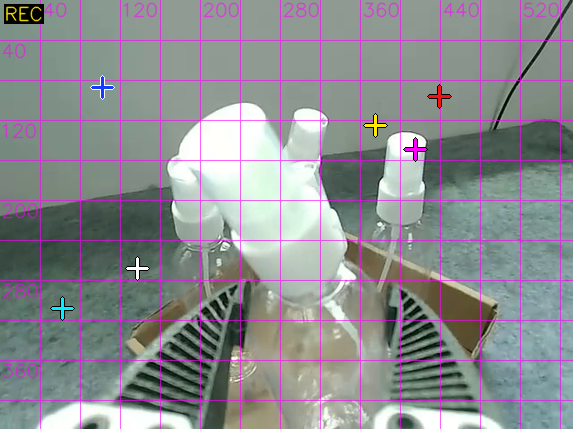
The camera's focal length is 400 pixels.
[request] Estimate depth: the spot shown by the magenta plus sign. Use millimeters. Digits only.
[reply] 191
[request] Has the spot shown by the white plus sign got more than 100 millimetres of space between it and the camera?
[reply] yes
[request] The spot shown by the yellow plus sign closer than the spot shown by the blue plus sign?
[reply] no
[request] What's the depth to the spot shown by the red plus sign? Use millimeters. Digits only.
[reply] 471
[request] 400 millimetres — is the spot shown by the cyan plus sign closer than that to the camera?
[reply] yes
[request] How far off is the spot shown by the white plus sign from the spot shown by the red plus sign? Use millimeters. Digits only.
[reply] 374
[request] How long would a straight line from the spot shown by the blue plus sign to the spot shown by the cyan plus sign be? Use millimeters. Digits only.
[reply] 201
